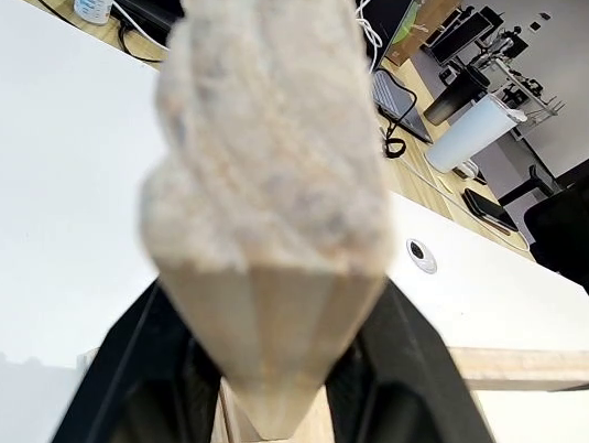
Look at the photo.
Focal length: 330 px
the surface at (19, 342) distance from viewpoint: 18.1 cm.
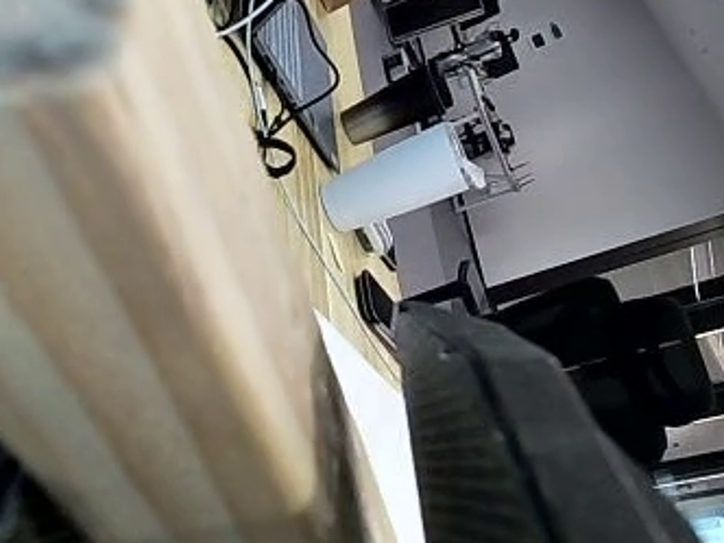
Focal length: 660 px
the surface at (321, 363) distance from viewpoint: 8.2 cm.
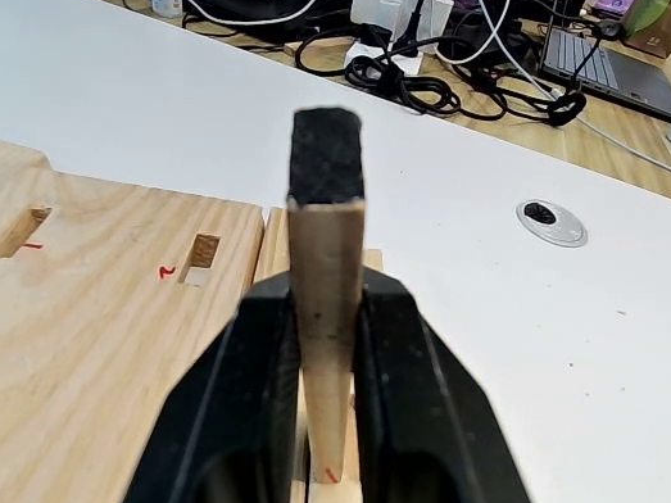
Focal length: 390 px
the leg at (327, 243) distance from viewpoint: 6.9 cm.
